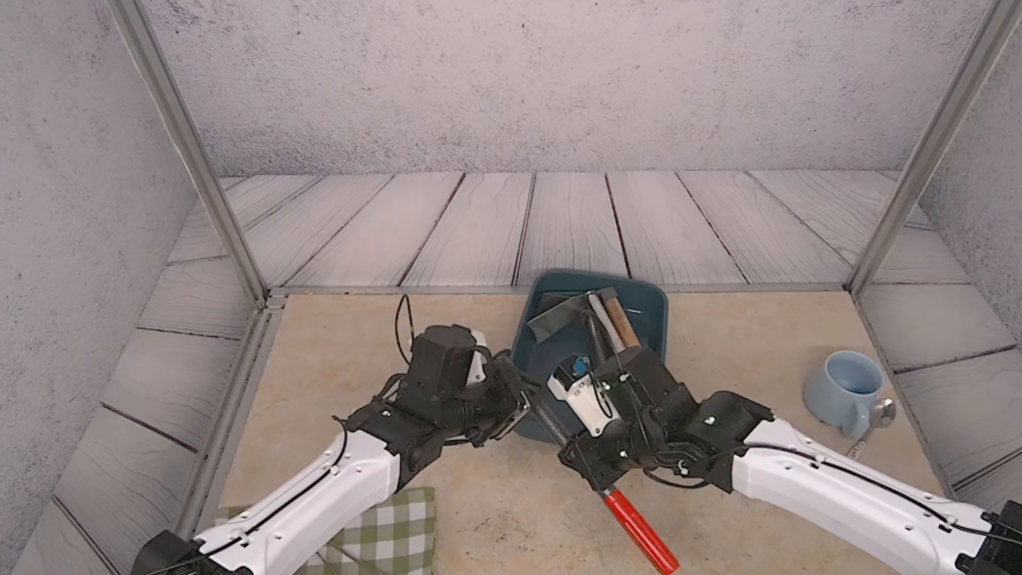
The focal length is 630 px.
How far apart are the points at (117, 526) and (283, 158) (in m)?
0.607
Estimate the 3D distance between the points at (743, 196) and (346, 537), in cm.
86.6
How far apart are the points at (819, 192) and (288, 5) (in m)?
0.904
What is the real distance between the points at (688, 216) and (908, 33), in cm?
41.1
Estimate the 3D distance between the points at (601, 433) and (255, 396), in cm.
65.9
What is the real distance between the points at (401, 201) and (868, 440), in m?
0.877
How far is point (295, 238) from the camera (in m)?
1.180
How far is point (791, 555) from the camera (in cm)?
89.7
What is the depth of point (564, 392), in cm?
73.1
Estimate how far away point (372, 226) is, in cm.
116.3
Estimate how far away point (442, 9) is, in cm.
87.7
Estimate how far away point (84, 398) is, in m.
0.779
